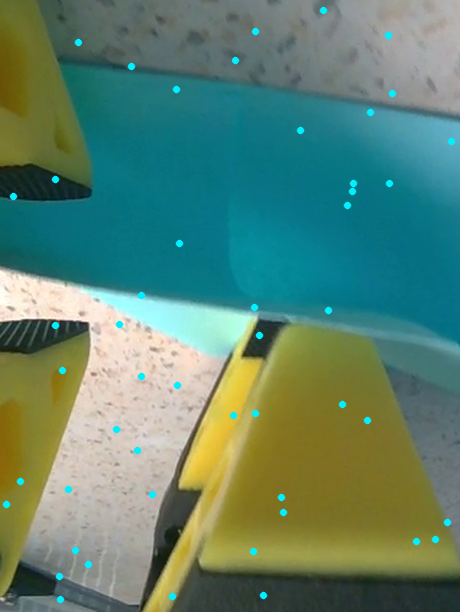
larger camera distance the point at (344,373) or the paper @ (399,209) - The paper @ (399,209).
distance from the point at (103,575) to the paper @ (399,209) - 45 centimetres.
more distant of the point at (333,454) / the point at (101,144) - The point at (101,144).
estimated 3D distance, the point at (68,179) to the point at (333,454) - 5 centimetres.
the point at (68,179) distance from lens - 8 centimetres.
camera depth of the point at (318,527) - 8 centimetres.
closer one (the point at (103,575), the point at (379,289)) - The point at (379,289).
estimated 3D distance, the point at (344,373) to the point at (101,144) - 6 centimetres.
